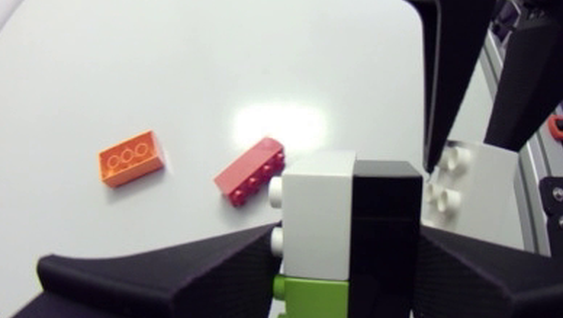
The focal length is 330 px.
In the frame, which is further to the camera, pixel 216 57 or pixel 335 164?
pixel 216 57

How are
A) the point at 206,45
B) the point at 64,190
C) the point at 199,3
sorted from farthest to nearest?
the point at 199,3 > the point at 206,45 > the point at 64,190

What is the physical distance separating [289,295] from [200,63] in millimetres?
329

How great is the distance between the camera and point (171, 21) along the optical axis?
0.40m

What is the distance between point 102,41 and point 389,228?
46.3 cm

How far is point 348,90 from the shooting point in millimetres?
339

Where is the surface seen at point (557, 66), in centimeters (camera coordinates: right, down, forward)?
(9.9, -3.3, 8.5)

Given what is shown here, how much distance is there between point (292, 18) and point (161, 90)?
0.610 feet

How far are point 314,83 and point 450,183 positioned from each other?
0.26m

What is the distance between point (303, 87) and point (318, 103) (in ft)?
0.08

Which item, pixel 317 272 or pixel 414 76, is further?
pixel 414 76

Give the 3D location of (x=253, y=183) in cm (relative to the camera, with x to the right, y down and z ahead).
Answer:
(-2.3, 2.0, 27.0)

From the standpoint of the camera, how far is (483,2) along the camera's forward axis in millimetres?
86

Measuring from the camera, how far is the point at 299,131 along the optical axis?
0.32 meters

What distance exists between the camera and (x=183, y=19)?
0.40 metres

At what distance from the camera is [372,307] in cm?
8.1

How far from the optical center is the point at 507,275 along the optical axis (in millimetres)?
38

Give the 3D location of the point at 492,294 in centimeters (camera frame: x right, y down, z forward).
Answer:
(2.8, 1.9, 3.6)

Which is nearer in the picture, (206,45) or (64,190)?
(64,190)

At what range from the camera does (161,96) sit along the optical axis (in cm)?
34.5

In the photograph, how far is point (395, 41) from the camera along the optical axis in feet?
1.23

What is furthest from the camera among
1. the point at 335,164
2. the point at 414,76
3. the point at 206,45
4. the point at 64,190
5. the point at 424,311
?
the point at 206,45

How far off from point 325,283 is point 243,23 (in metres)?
0.38
